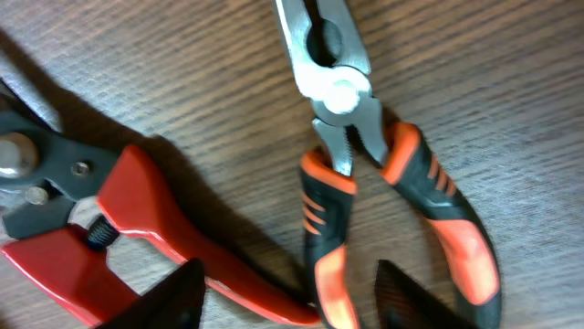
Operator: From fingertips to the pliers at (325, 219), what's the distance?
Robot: I'd put it at 0.8 in.
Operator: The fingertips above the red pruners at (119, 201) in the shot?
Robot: No.
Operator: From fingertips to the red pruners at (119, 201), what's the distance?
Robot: I'd put it at 2.4 in.
